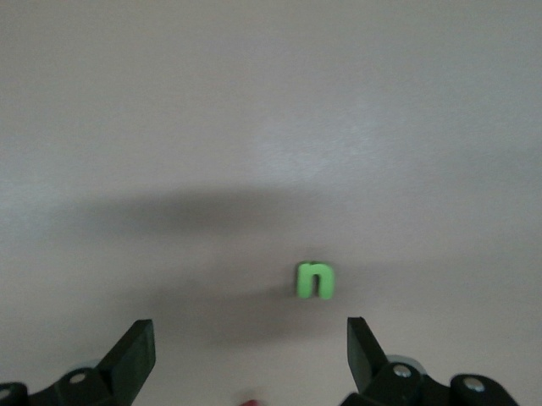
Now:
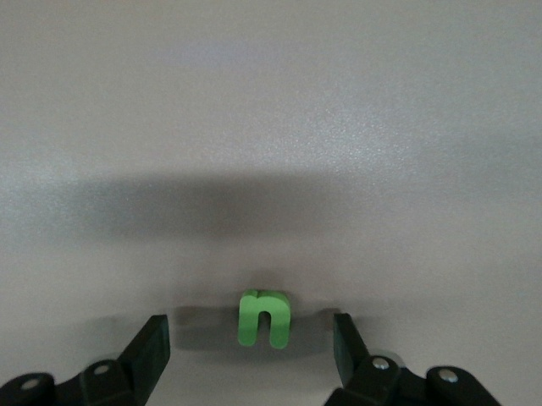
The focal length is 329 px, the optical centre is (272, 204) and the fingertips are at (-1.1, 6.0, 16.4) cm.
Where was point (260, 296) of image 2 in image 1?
[313, 264]
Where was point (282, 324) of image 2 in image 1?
[328, 283]
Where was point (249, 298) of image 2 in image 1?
[305, 265]
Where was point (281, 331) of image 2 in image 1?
[328, 287]
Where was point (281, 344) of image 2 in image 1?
[327, 295]
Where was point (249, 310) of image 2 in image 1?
[305, 273]
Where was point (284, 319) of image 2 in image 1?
[329, 279]
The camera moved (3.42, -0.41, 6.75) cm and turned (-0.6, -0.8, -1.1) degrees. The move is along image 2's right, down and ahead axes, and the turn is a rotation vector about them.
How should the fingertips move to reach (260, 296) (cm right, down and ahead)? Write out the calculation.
In image 1: (313, 264)
Lens distortion: small
With the camera's turn undone = (313, 264) rotated by (0.6, 0.8, 1.1) degrees = (316, 261)
Shift in x = 316 − 260 = 56 px
Pixels from centre = 316 − 272 = 44 px
Depth = (focal length × move right − pixels from centre × move ahead) / shift = (329 × 3.42 − 44 × 6.75) / 56 = (1125.18 − 297) / 56 = 828.18 / 56 = 14.8 cm
Right of the camera = (x − centre x) × depth / focal length = (260 − 272) × 14.8 / 329 = -0.5 cm
Down from the camera = (y − centre y) × depth / focal length = (296 − 204) × 14.8 / 329 = 4.1 cm
From the fingertips = (right, down, depth) − fingertips = (-0.5, 4.1, 14.8) − (-1.1, 6.0, 16.4) = (0.6, -1.9, -1.6) cm
Between the fingers? no
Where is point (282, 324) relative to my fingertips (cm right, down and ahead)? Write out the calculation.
In image 1: (328, 283)
Lens distortion: small
With the camera's turn undone = (328, 283) rotated by (0.6, 0.8, 1.1) degrees = (331, 281)
Shift in x = 331 − 282 = 49 px
Pixels from centre = 331 − 272 = 59 px
Depth = (focal length × move right − pixels from centre × move ahead) / shift = (329 × 3.42 − 59 × 6.75) / 49 = (1125.18 − 398.25) / 49 = 726.93 / 49 = 14.8 cm
Right of the camera = (x − centre x) × depth / focal length = (282 − 272) × 14.8 / 329 = 0.4 cm
Down from the camera = (y − centre y) × depth / focal length = (324 − 204) × 14.8 / 329 = 5.4 cm
From the fingertips = (right, down, depth) − fingertips = (0.4, 5.4, 14.8) − (-1.1, 6.0, 16.4) = (1.5, -0.6, -1.6) cm
Between the fingers? yes
